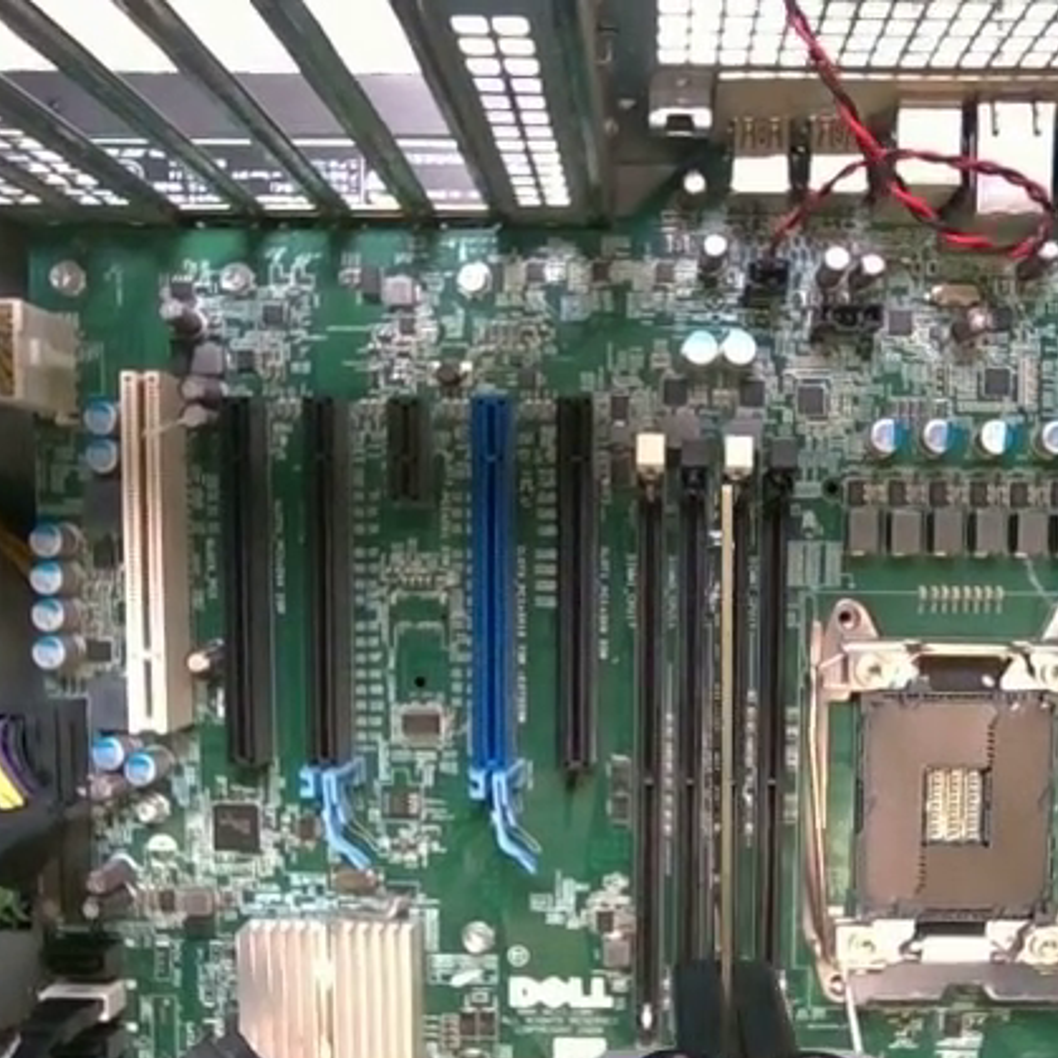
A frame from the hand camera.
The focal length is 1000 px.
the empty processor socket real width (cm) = 5
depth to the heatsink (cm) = 25
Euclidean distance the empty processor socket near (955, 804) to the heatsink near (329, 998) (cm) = 17
